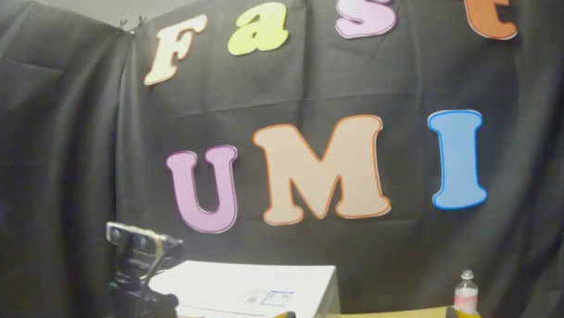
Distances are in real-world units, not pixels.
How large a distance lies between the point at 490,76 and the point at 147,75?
3.947ft

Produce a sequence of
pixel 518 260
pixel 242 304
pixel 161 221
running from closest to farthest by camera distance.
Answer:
1. pixel 242 304
2. pixel 518 260
3. pixel 161 221

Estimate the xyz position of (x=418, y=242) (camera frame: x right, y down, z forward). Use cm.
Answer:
(36.1, 25.6, 71.0)

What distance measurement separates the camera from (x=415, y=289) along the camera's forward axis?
0.698 m

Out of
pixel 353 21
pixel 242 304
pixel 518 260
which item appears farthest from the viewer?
pixel 353 21

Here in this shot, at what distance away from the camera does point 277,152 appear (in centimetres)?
84.5

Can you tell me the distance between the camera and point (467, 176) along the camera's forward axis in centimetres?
67.6

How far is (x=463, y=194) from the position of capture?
67.7 cm

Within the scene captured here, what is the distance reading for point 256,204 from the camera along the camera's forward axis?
86.1cm

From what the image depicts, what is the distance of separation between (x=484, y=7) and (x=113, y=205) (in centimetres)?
159.3

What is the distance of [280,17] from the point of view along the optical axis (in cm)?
89.3

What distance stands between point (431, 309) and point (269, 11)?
3.891 feet

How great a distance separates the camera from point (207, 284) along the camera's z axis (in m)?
0.563

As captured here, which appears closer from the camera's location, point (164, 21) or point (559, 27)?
point (559, 27)

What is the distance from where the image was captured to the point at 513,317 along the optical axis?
59.7 cm

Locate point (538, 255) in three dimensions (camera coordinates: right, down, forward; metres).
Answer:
(0.735, 0.314, 0.584)

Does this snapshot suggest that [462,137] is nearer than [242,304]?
No

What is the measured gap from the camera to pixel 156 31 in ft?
3.579

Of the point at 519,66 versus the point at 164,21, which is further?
the point at 164,21

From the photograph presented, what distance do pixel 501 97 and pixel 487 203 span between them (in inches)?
13.90

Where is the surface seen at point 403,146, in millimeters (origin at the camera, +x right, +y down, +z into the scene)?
(317, -40, 738)

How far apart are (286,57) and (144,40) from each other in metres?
0.727

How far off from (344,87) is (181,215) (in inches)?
27.23
